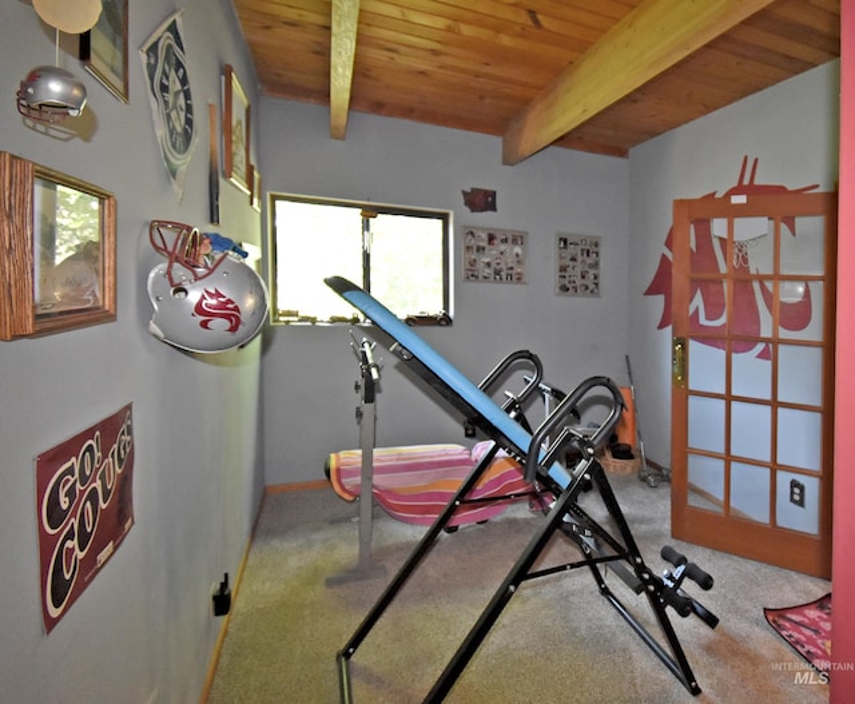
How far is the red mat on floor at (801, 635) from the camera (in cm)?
176.4
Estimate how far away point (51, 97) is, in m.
0.52
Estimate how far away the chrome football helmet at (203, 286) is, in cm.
94.7
